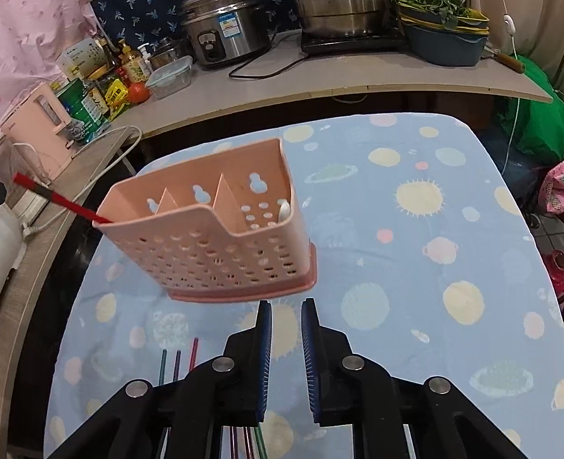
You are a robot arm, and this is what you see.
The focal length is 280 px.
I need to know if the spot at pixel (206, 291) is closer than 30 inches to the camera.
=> yes
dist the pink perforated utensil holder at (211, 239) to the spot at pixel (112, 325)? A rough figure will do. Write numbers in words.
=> nine inches
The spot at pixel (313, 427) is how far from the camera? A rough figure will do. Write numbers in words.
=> eight inches
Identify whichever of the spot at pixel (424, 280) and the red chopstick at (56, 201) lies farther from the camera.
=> the spot at pixel (424, 280)
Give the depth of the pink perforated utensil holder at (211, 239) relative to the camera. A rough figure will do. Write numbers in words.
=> nine inches
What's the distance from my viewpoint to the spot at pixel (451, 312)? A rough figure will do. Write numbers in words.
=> nine inches
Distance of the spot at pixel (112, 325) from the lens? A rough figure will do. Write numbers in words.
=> thirteen inches
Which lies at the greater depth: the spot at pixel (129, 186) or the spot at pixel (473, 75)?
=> the spot at pixel (473, 75)
